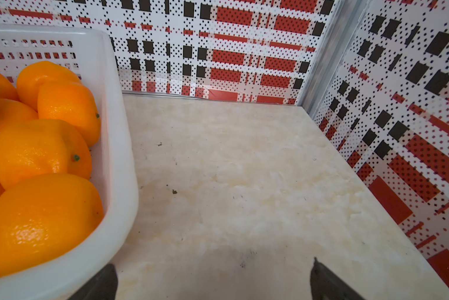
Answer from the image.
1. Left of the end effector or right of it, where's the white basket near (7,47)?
Left.
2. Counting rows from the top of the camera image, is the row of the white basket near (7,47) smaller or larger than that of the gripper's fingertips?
Smaller.
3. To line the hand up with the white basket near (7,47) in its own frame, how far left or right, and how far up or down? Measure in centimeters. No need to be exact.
Left 27 cm, then up 10 cm.
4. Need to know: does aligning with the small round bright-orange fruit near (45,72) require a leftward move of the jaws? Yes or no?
Yes.
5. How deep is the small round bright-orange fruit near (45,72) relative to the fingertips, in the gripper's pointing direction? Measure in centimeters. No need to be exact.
Around 20 cm.
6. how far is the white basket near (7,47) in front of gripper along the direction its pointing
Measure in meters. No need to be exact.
Around 0.23 m.
